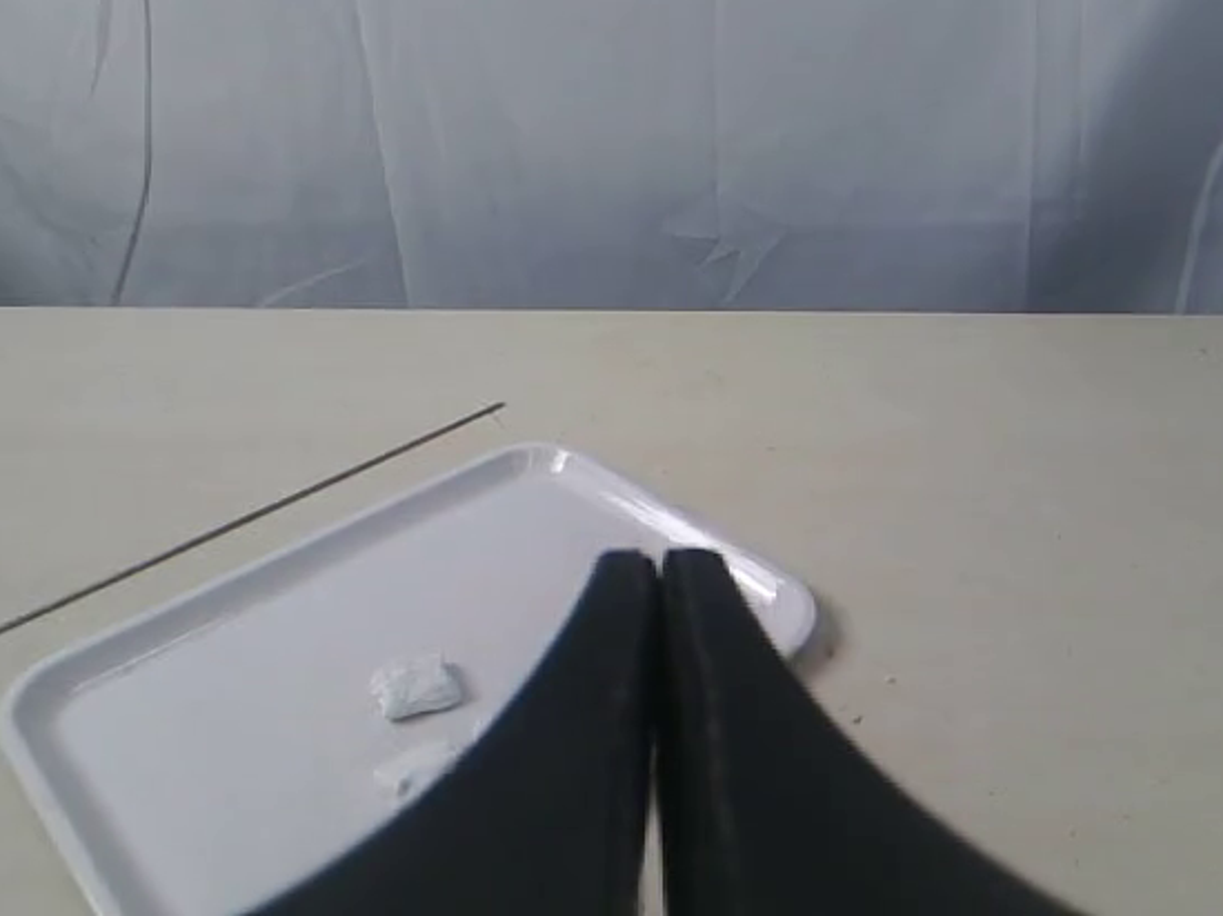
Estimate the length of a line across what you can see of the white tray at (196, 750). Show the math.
Physical span ≈ 25.8 cm
Edges: (49, 829), (697, 524)
Apparent span = √((697 - 49)² + (829 - 524)²) = 716 px
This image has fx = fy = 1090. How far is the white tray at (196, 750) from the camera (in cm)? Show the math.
Distance from the camera = focal length · physical span / apparent span = 1090 · 25.8 / 716 = 39.3 cm
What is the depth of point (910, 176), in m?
0.77
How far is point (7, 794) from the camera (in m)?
0.37
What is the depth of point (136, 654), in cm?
42.6
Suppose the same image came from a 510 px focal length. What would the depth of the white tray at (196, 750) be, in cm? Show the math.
Distance from the camera = focal length · physical span / apparent span = 510 · 25.8 / 716 = 18.4 cm
